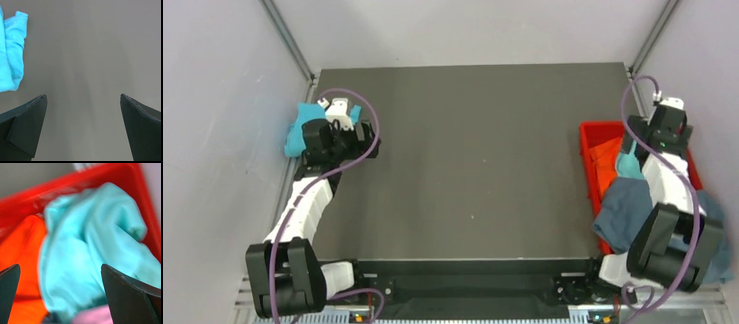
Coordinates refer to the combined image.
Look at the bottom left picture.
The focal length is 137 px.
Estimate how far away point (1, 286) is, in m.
0.102
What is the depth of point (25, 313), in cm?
19.9
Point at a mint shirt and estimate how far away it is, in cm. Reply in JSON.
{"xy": [91, 243], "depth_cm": 19.9}
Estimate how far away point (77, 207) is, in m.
0.194
